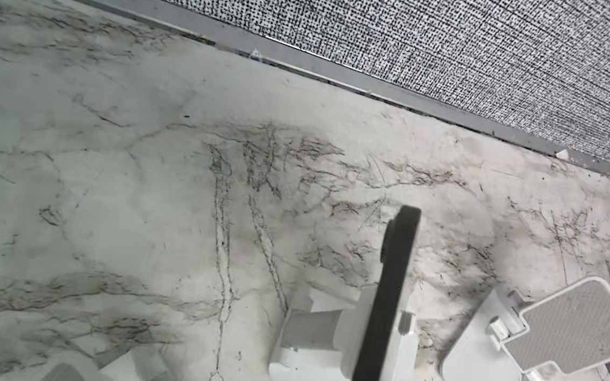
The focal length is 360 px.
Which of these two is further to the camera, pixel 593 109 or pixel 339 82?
pixel 593 109

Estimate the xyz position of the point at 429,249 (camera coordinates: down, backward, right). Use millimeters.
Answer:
(51, -319, 117)

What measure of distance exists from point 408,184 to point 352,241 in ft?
0.28

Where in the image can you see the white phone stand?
[309, 348]

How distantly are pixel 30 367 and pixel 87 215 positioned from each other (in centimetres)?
8.3

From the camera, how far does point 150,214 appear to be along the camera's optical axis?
0.27 metres

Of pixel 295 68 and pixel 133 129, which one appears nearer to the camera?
pixel 133 129

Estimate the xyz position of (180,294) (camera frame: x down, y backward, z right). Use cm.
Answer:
(6.5, -25.6, -7.8)

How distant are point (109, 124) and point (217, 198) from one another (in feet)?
0.26

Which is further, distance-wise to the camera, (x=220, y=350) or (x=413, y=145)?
(x=413, y=145)

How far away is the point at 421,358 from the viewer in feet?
0.92

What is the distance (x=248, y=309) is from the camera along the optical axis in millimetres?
261

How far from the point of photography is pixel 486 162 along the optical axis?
38.2 centimetres

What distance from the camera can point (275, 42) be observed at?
1.241ft

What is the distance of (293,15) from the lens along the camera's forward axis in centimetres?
35.8

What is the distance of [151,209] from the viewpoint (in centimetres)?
27.2

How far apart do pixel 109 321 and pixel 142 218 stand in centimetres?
6.3

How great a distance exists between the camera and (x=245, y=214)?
0.941 ft
